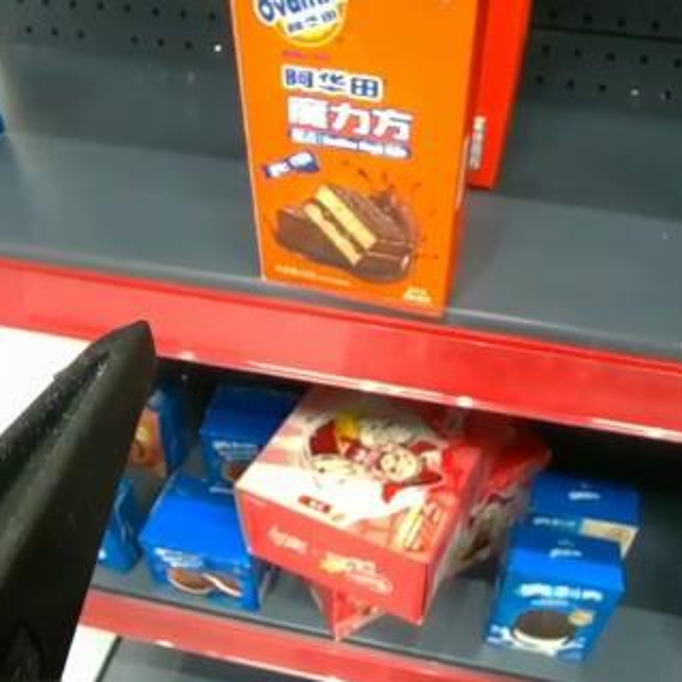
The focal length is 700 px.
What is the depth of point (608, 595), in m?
0.586
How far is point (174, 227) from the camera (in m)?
0.412
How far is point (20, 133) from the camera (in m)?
0.499
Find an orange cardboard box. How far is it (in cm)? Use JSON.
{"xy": [353, 65], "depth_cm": 27.6}
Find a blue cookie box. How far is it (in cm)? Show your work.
Location: (563, 567)
Endpoints: (501, 581), (613, 608)
Span in pixels = √((613 - 501)² + (608 - 581)²) = 115 px
Actual span ≈ 9.8 cm
Depth = focal length · actual span / span in pixels = 700 · 9.8 / 115 = 59.7 cm
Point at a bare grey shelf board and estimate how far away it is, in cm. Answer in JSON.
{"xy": [676, 227], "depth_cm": 43.3}
